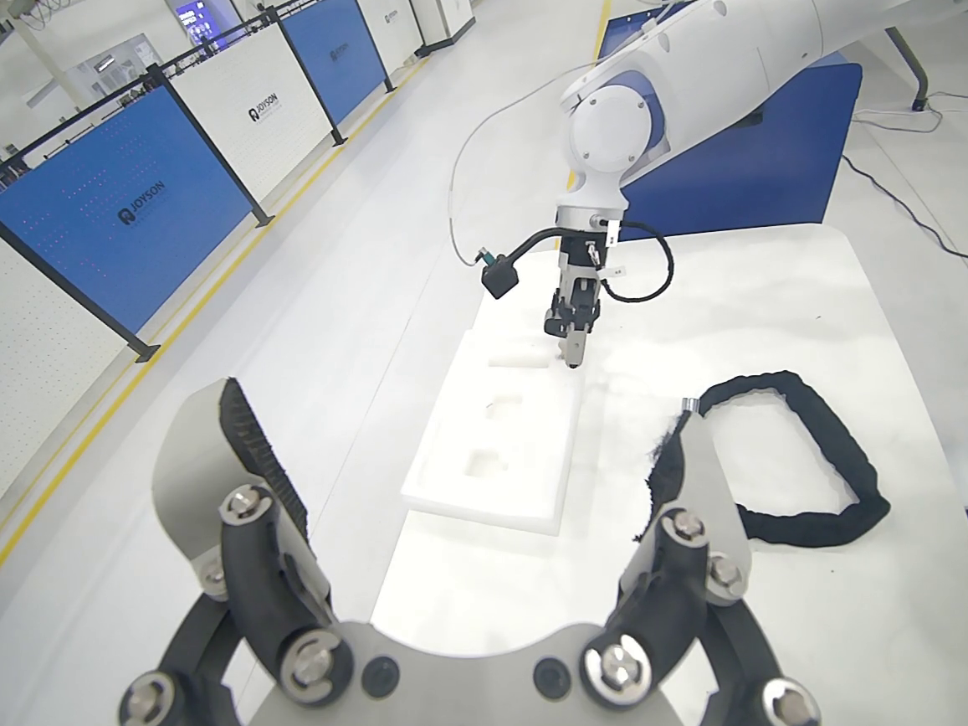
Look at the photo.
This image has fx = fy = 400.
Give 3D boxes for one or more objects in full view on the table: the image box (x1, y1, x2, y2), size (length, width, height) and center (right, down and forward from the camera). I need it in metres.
- black fabric loop: [699, 371, 891, 548]; [0.197, 0.138, 0.023]; [0.329, 0.101, 0.430] m

